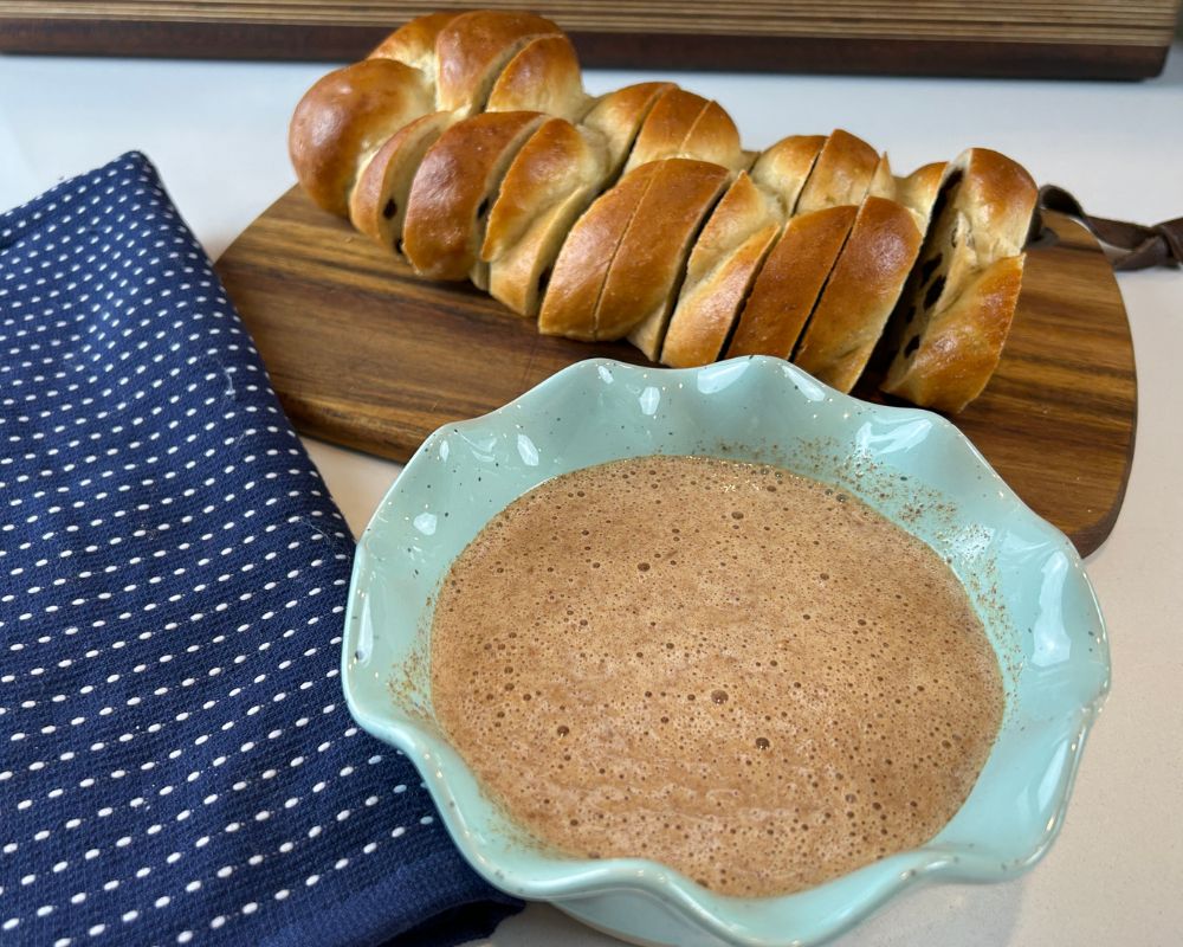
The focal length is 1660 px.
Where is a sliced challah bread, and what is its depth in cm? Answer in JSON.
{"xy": [674, 212], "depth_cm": 67.3}
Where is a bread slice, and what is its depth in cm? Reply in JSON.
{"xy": [963, 283], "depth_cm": 66.7}
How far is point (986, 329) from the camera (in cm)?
65.2
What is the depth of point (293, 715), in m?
0.57
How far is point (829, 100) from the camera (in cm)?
93.4
